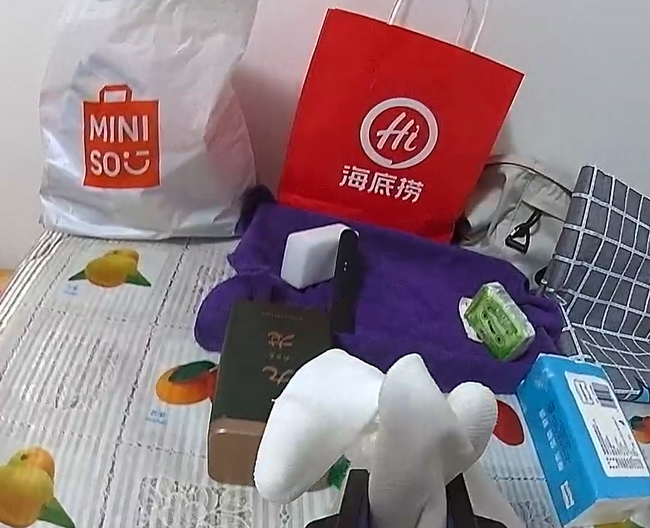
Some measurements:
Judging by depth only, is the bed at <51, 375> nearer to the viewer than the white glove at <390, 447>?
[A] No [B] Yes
[A] No

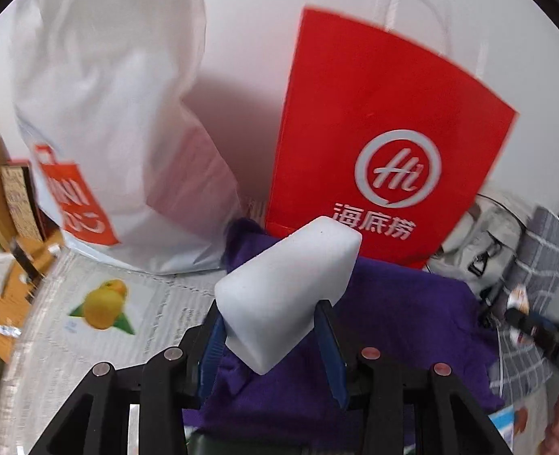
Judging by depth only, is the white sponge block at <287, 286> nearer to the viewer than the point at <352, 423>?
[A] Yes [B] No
[A] Yes

